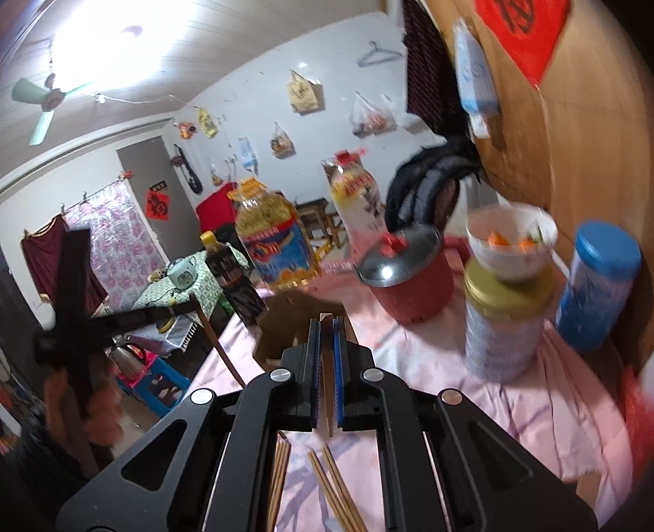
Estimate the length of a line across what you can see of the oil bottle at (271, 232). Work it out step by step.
Actual size ~ 15.9 cm
Endpoints: (243, 244), (300, 221)
Size in the image = sqrt((300 - 243)**2 + (244 - 221)**2) = 61 px
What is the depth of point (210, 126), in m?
2.448
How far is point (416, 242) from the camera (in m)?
0.431
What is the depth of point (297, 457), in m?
0.306
